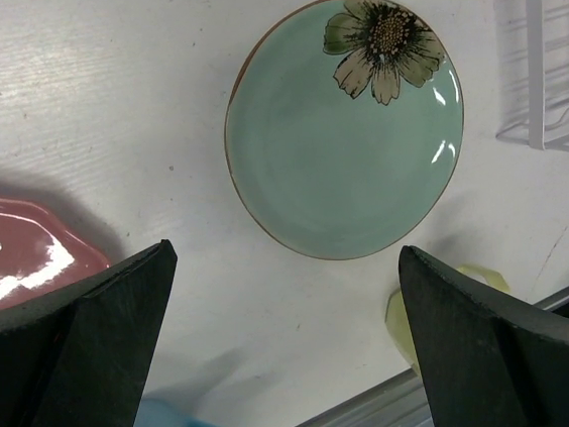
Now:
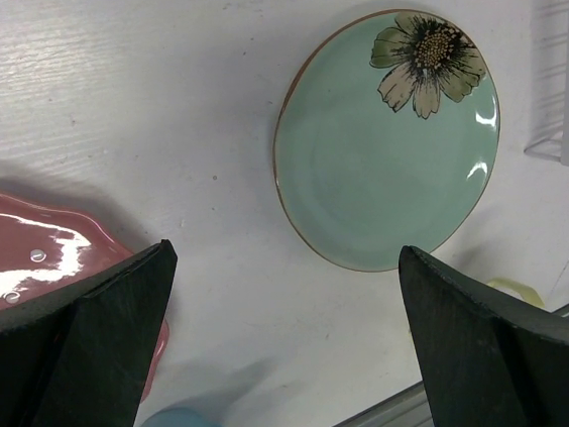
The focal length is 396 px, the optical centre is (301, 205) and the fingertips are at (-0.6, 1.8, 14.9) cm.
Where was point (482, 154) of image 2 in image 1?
[447, 138]
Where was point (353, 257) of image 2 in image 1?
[318, 246]
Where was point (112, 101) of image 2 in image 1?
[63, 94]
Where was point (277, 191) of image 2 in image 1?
[232, 180]
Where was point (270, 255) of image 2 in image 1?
[233, 245]
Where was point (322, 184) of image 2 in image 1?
[279, 172]
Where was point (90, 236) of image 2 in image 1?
[47, 228]
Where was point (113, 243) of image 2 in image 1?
[70, 235]
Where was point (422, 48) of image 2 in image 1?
[376, 34]
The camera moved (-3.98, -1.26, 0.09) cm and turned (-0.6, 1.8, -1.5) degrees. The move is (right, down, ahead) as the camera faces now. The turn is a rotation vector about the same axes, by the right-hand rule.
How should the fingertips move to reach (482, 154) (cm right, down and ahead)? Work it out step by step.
Same point in image 1: (447, 138)
Lens distortion: small
Without the rotation = (447, 138) rotated by (0.6, -1.8, 1.5) degrees = (435, 138)
Shift in x = 435 - 482 = -47 px
Pixels from centre = 435 - 301 = 134 px
Depth = (focal length * move right - pixels from centre * move ahead) / shift = (396 * (-3.98) - 134 * 0.09) / (-47) = (-1576.08 - 12.06) / (-47) = -1588.14 / (-47) = 33.8 cm
Right of the camera ~ 15.6 cm
Down from the camera ~ -4.3 cm
Offset = (right, down, depth) - fingertips = (15.6, -4.3, 33.8) - (-0.6, 1.8, 14.9) = (16.2, -6.1, 18.9) cm
If I closed now, would that point be between the fingertips? no
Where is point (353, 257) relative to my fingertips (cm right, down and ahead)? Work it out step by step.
Same point in image 1: (318, 246)
Lens distortion: small
Without the rotation = (318, 246) rotated by (0.6, -1.8, 1.5) degrees = (305, 242)
Shift in x = 305 - 353 = -48 px
Pixels from centre = 305 - 301 = 4 px
Depth = (focal length * move right - pixels from centre * move ahead) / shift = (396 * (-3.98) - 4 * 0.09) / (-48) = (-1576.08 - 0.36) / (-48) = -1576.44 / (-48) = 32.8 cm
Right of the camera = (x - centre x) * depth / focal length = (353 - 301) * 32.8 / 396 = 4.3 cm
Down from the camera = (y - centre y) * depth / focal length = (257 - 205) * 32.8 / 396 = 4.3 cm
Offset = (right, down, depth) - fingertips = (4.3, 4.3, 32.8) - (-0.6, 1.8, 14.9) = (4.9, 2.5, 17.9) cm
If I closed now, would that point be between the fingertips? no
